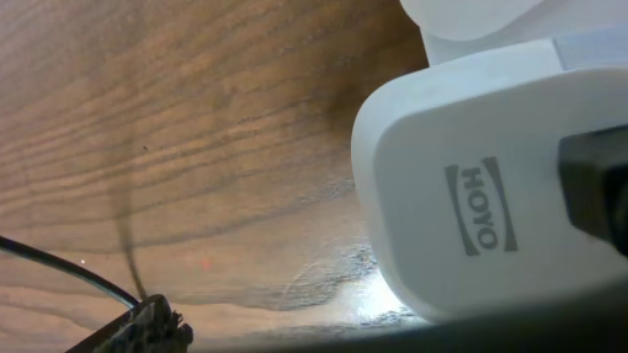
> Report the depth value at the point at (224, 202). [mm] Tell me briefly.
The range from the camera to the point at (224, 202) is 164mm.
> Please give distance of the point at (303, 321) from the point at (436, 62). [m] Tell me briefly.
The point at (436, 62) lies at a distance from the point at (303, 321) of about 0.111m.
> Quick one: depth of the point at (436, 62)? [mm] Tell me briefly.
In camera coordinates, the point at (436, 62) has a depth of 92mm.
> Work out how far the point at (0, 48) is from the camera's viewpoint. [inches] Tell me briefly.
The distance from the camera to the point at (0, 48) is 8.3in.
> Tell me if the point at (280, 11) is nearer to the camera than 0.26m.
yep
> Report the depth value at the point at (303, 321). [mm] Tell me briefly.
The point at (303, 321) lies at roughly 157mm from the camera.
